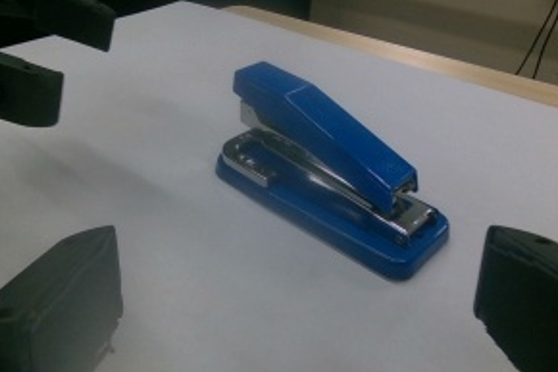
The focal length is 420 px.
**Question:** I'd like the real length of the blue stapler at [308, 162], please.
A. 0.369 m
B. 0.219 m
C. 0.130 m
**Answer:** C. 0.130 m

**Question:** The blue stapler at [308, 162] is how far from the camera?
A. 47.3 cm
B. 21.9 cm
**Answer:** B. 21.9 cm

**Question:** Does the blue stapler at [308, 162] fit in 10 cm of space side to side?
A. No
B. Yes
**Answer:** B. Yes

